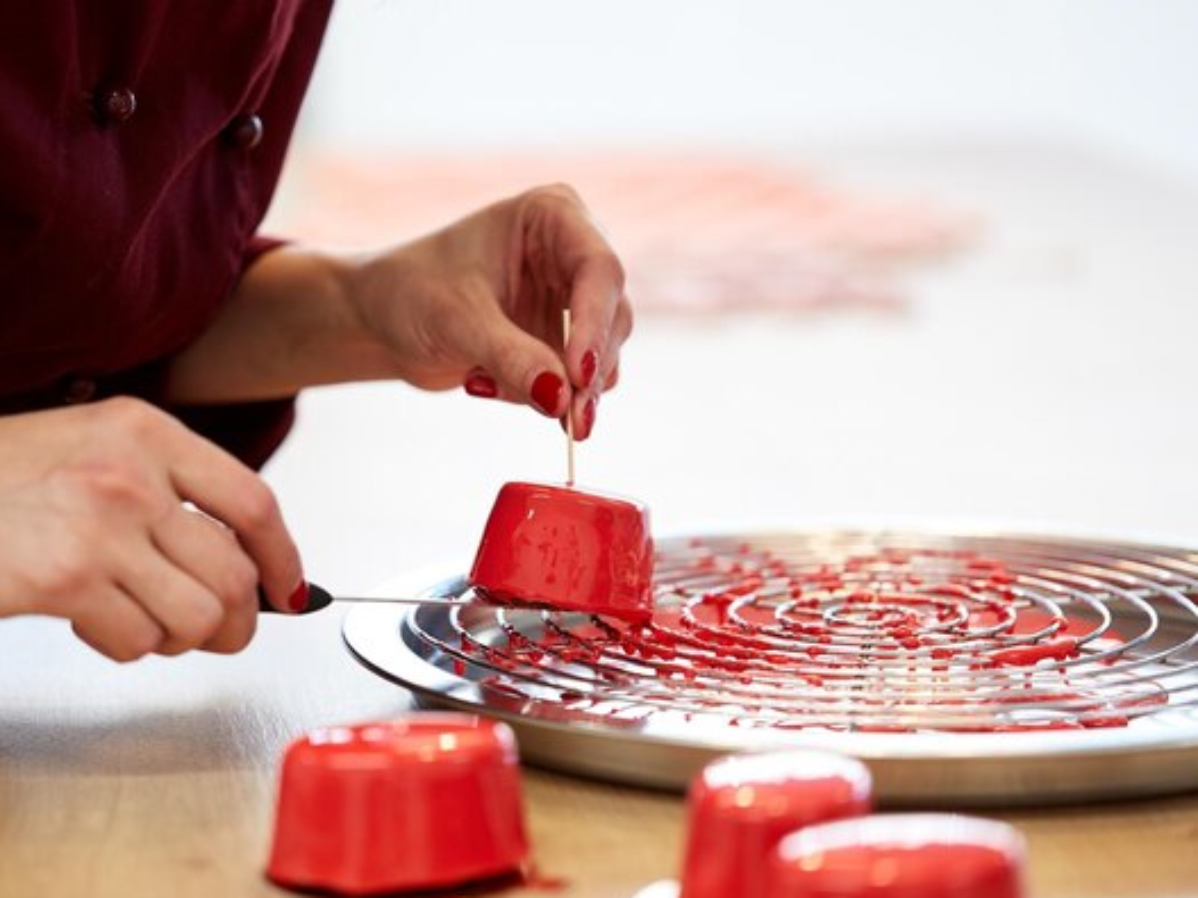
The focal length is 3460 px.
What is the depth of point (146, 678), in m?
1.357
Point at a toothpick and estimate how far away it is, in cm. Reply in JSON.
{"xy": [569, 403], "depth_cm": 138.6}
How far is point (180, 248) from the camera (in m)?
1.499
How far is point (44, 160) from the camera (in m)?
1.349
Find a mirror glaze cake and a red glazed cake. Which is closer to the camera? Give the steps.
Mirror glaze cake: at (567, 551), depth ≈ 128.1 cm
Red glazed cake: at (398, 808), depth ≈ 106.7 cm
Comparison: 106.7 < 128.1
Closer to the camera: red glazed cake
